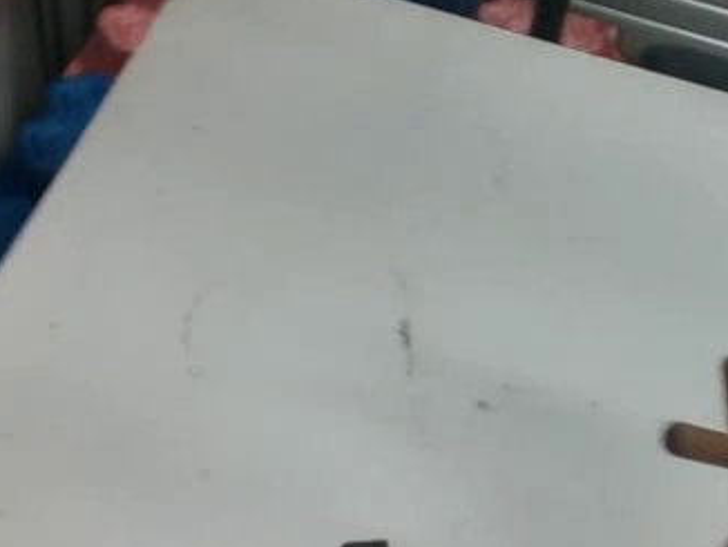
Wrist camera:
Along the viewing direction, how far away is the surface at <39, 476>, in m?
0.664
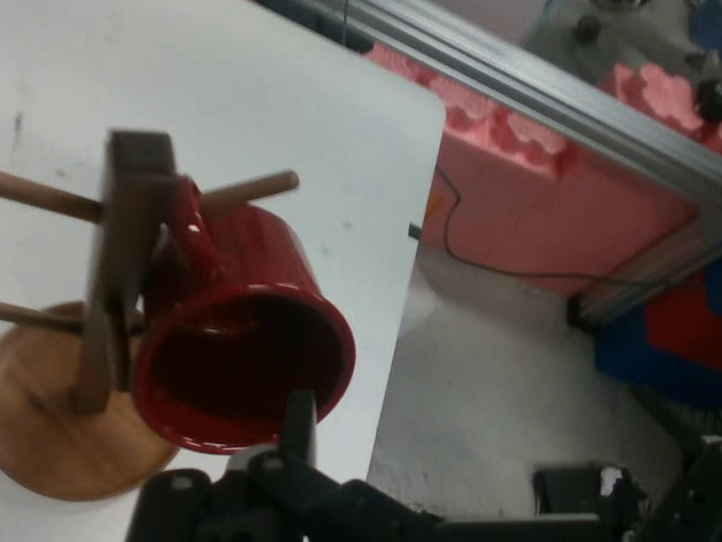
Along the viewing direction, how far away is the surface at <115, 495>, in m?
0.481
